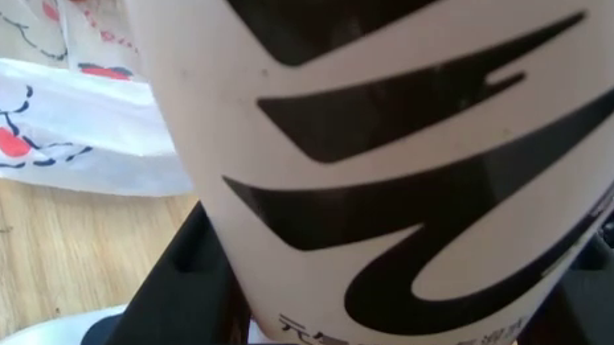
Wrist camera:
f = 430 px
point [220, 272] depth from viewpoint:
84 mm.
viewer distance to point [85, 81]:
185 mm.
point [95, 237] camera range:
243 mm.
